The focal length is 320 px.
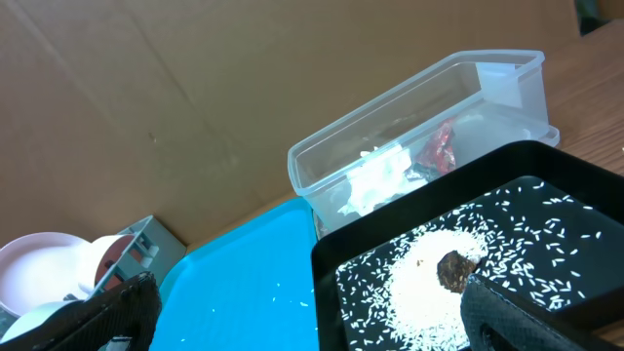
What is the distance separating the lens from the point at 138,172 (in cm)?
62.4

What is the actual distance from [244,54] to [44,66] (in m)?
0.337

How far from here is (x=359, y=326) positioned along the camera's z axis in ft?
0.983

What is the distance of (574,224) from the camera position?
0.272 metres

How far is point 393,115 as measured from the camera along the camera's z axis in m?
0.518

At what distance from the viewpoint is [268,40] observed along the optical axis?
0.539 m

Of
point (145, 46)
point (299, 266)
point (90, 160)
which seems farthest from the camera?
point (90, 160)

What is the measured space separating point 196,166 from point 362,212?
375 millimetres

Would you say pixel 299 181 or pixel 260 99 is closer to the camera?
pixel 299 181

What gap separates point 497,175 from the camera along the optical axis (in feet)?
1.164

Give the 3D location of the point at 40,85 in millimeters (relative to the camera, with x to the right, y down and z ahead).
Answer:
(-465, -154, 543)

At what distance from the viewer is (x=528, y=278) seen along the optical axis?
10.01 inches

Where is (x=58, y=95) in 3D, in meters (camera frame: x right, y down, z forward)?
(-0.441, -0.139, 0.552)

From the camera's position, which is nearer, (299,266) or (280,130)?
(299,266)

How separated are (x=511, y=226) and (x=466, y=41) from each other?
396 millimetres

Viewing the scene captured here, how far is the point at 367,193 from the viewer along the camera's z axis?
38.2 centimetres

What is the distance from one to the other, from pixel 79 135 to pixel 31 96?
0.093m

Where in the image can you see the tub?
(409, 116)
